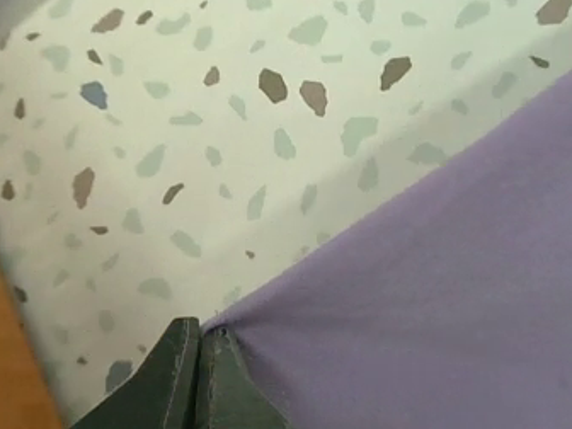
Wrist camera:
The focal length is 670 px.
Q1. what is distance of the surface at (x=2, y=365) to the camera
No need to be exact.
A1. Depth: 0.29 m.

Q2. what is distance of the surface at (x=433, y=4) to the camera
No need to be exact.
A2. Depth: 0.33 m.

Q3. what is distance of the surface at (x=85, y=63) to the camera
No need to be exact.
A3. Depth: 0.37 m.

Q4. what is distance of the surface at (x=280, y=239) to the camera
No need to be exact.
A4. Depth: 0.32 m.

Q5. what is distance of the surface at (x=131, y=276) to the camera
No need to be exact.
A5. Depth: 0.34 m.

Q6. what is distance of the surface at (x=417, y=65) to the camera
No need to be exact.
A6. Depth: 0.32 m.

